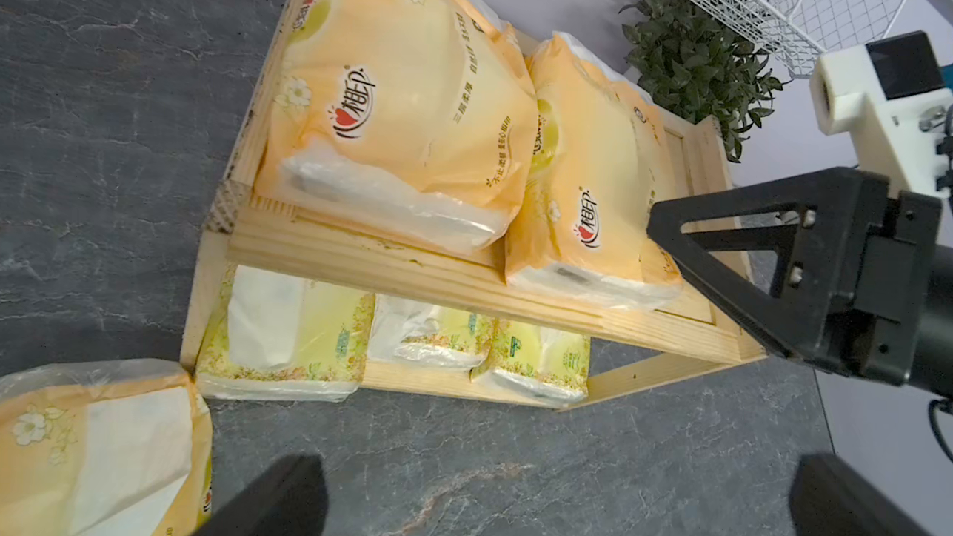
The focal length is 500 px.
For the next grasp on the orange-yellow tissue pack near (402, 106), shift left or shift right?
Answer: left
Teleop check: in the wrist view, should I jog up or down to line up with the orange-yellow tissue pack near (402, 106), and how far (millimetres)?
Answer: up: 29
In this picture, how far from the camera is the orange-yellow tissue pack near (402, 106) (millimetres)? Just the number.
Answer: 197
